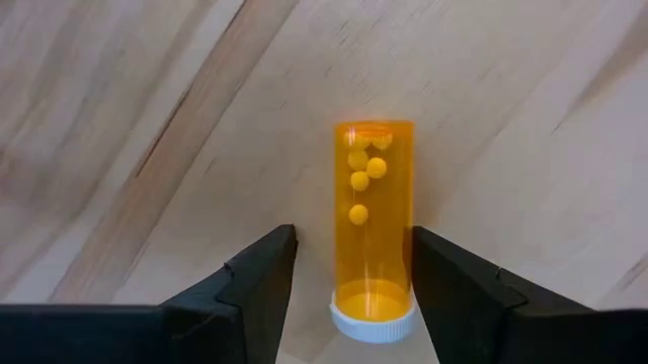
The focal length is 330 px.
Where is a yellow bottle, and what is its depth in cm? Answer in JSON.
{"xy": [372, 306], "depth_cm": 9.7}
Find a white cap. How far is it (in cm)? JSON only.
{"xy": [370, 332], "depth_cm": 9.5}
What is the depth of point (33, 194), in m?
0.10
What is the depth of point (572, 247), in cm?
13.0
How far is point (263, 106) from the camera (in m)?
0.10
